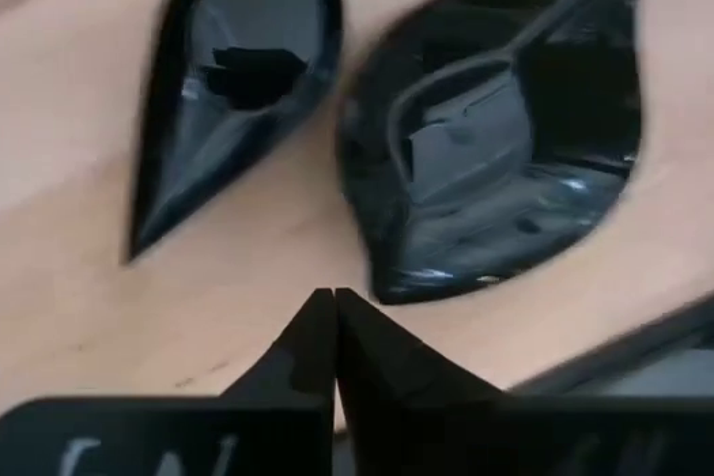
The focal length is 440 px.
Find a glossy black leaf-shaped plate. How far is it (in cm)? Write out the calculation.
Location: (490, 128)
Endpoints: (338, 149), (640, 135)
Span in pixels = sqrt((640 - 338)**2 + (149 - 135)**2) = 302 px
Real span ~ 8.5 cm
Distance from the camera = focal length * real span / span in pixels = 440 * 8.5 / 302 = 12.4 cm
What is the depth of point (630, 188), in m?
0.155
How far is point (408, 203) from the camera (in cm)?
12.1
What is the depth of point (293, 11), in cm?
11.9
